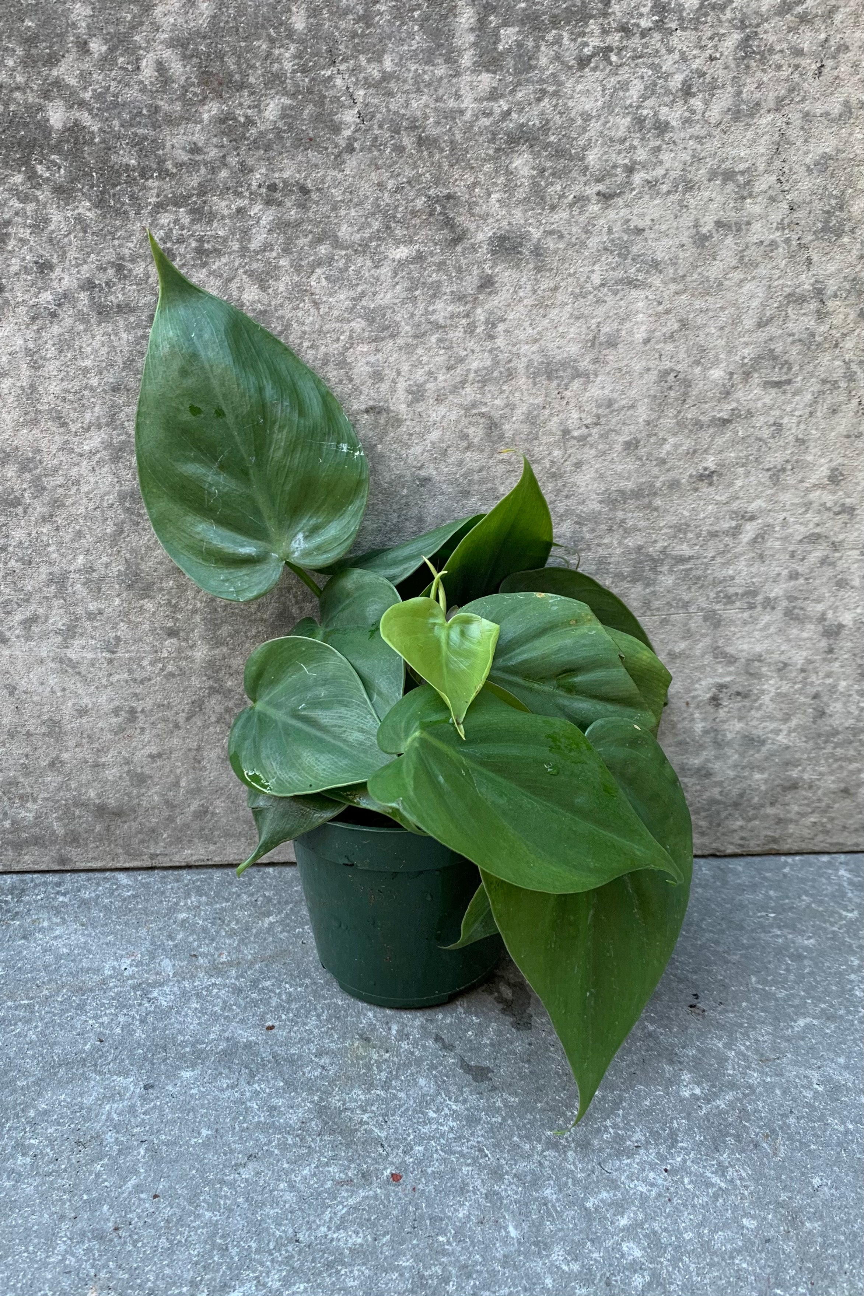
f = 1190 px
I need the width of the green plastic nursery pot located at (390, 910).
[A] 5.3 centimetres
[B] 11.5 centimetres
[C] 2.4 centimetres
[B] 11.5 centimetres
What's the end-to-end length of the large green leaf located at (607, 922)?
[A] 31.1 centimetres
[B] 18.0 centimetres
[B] 18.0 centimetres
